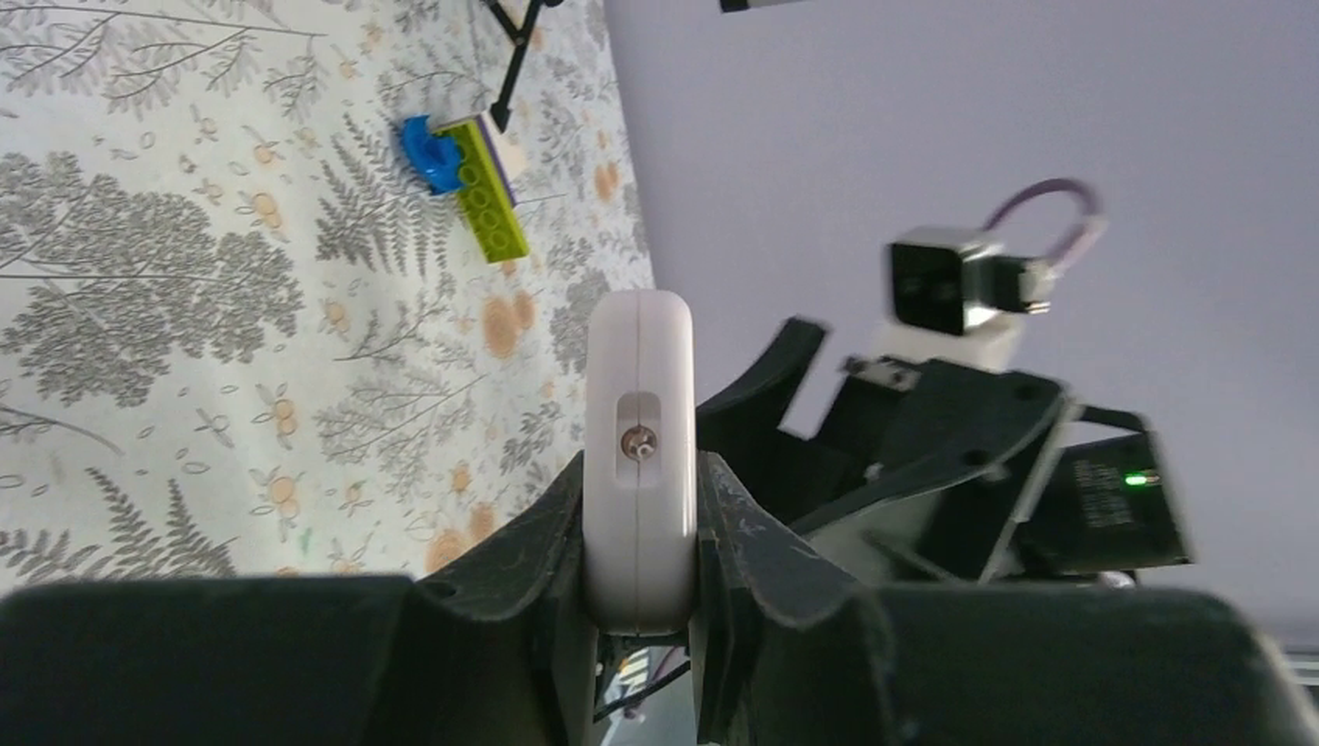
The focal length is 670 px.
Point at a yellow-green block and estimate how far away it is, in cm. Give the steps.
Position in the image: (482, 195)
Endpoints: (453, 125), (509, 258)
Size in pixels = √((509 - 453)² + (258 - 125)²) = 144 px
Physical size ≈ 9.4 cm
Distance = focal length · physical size / size in pixels = 670 · 9.4 / 144 = 43.7 cm
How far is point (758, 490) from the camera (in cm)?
29.3
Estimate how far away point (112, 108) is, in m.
0.249
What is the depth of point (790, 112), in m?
0.763
